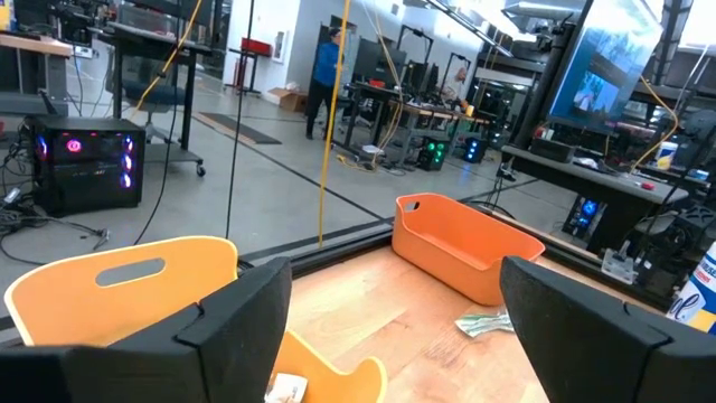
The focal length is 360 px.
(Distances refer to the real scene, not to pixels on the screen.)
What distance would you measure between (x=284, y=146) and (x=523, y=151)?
288.3 cm

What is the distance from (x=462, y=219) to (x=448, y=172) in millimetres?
3851

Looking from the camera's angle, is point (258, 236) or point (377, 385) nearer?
point (377, 385)

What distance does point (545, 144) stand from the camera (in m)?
1.061

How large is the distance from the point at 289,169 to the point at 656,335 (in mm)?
3024

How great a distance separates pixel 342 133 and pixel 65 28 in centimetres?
256.1

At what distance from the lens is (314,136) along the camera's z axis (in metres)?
4.365

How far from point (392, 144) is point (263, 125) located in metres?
1.514

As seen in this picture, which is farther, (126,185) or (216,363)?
(126,185)

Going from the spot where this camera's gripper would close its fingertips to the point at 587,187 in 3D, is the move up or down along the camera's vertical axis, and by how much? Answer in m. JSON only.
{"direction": "up", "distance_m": 0.070}

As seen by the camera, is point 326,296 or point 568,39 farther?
point 568,39

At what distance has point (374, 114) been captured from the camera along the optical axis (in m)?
3.892

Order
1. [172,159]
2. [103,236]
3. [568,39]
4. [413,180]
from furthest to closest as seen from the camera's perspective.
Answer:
[413,180] → [172,159] → [103,236] → [568,39]

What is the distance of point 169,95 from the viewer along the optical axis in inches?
89.39

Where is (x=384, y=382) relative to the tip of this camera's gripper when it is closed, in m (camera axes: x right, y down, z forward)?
(0.003, 0.078, 0.089)

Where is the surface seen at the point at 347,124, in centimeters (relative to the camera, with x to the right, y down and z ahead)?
(-15.4, -90.2, 405.1)

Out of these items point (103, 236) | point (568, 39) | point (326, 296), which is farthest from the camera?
point (103, 236)

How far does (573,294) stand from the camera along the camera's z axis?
0.077m

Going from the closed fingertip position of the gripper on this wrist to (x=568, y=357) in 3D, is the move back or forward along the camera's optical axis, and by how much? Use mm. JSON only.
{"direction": "back", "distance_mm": 33}

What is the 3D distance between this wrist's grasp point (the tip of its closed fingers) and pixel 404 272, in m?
0.391

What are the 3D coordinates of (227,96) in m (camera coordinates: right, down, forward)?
(-1.704, -1.389, 4.608)

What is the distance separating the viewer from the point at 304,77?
16.093 ft

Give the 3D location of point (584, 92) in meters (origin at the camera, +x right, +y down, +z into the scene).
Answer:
(0.610, -0.309, 0.980)

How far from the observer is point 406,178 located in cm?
364.5

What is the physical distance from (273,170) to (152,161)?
0.895 meters

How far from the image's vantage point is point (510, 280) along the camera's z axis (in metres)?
0.100

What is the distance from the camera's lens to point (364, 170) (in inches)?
139.85
